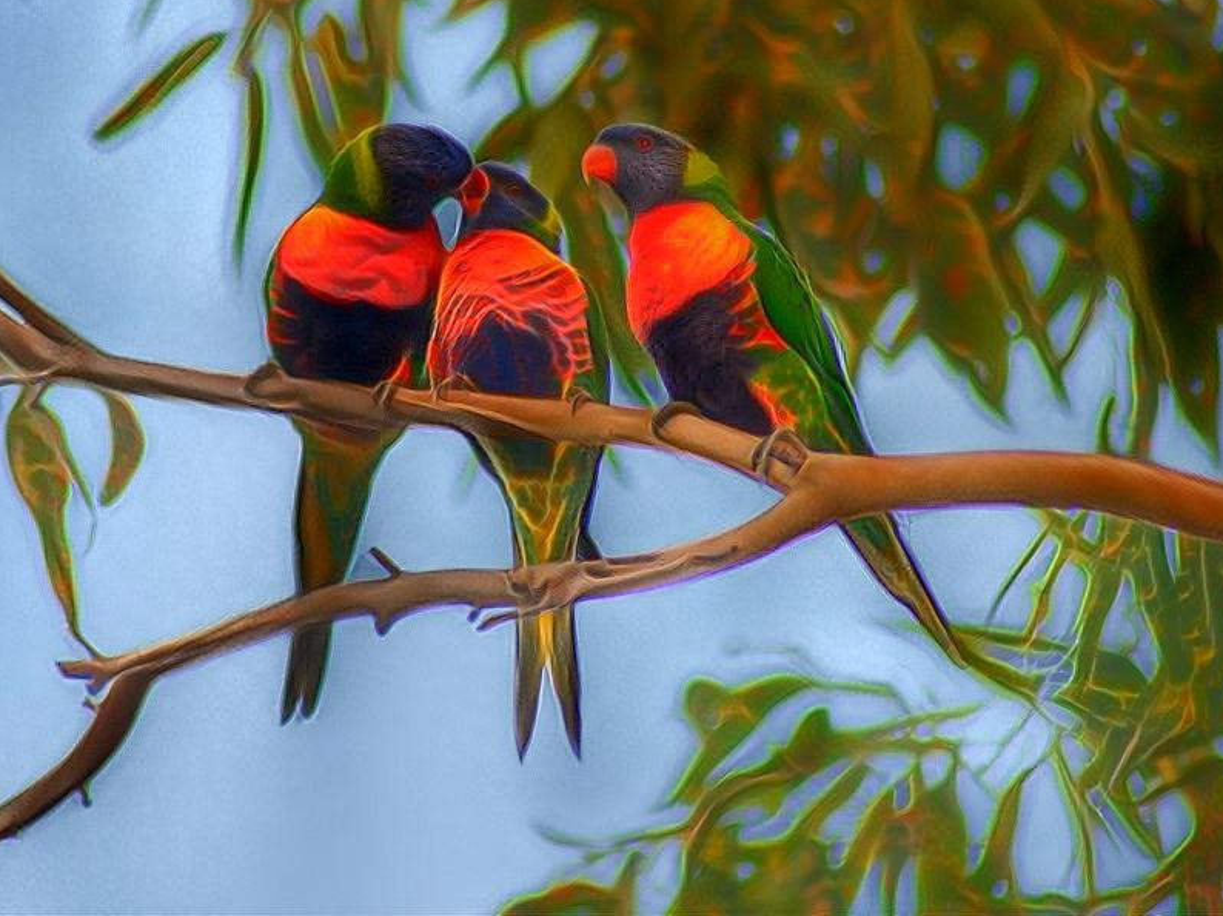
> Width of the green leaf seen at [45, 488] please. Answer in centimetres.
2.2 cm
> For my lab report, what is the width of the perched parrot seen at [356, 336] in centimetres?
6.8 cm
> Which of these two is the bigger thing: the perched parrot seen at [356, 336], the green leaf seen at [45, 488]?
the perched parrot
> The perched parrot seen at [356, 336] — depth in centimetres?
89.8 cm
